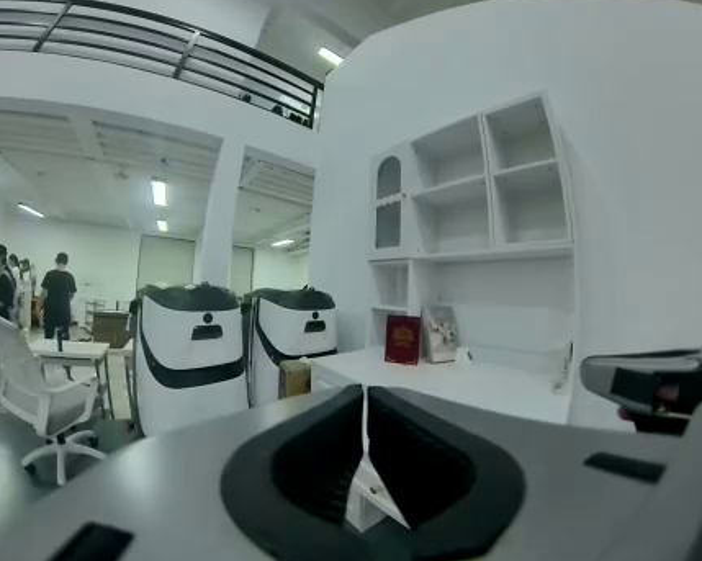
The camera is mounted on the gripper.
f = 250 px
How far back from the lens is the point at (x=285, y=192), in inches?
146.9 inches.
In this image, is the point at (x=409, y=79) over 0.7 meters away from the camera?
Yes.
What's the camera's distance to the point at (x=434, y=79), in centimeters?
134.6 centimeters.
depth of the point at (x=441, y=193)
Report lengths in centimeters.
113.6 centimeters.
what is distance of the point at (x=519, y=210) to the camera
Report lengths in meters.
0.981 meters.
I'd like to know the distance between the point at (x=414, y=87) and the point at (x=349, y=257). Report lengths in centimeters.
142.9 centimeters.
